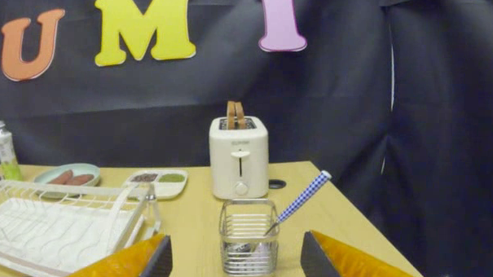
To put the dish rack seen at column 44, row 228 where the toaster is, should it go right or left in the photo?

right

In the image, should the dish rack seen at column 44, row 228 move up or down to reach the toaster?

up

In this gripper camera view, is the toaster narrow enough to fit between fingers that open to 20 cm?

Yes.

